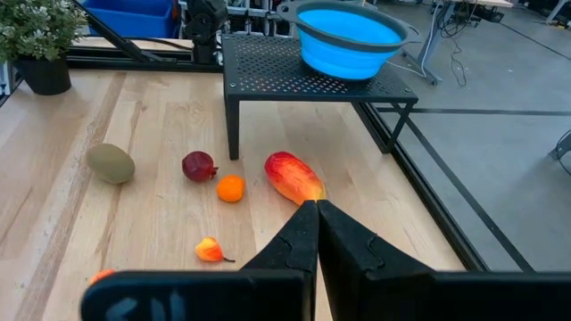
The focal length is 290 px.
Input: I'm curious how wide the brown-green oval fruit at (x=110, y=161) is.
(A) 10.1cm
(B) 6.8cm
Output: B
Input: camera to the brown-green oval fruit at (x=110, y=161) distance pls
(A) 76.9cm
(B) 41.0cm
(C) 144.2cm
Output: B
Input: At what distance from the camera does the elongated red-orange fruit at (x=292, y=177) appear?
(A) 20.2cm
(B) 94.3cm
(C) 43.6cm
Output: C
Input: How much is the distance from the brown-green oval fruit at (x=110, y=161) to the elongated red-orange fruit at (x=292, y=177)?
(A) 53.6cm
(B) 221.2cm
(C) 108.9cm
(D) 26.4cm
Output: D
